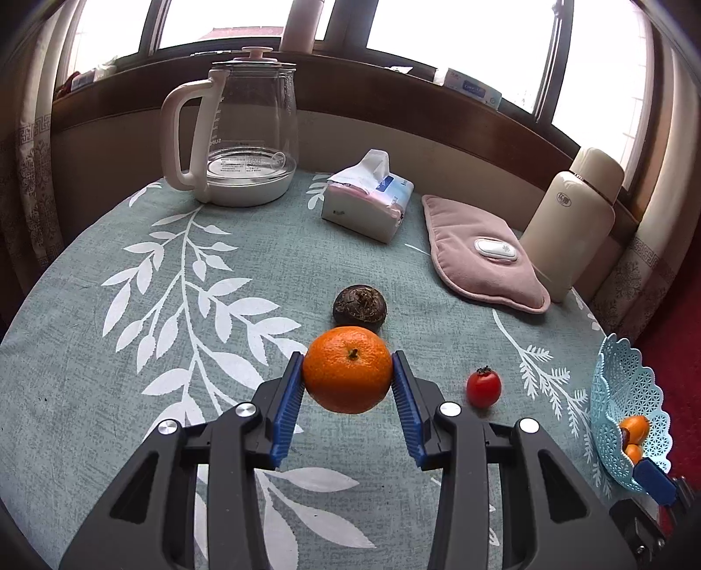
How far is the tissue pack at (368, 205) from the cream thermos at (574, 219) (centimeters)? roughly 29 cm
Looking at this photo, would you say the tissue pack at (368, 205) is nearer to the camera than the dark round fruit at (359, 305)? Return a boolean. false
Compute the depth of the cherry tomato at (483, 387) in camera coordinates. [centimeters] The depth is 17 cm.
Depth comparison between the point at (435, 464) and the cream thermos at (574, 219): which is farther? the cream thermos at (574, 219)
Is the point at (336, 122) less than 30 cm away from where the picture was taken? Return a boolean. false
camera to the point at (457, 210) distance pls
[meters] I'd say 0.37 m.
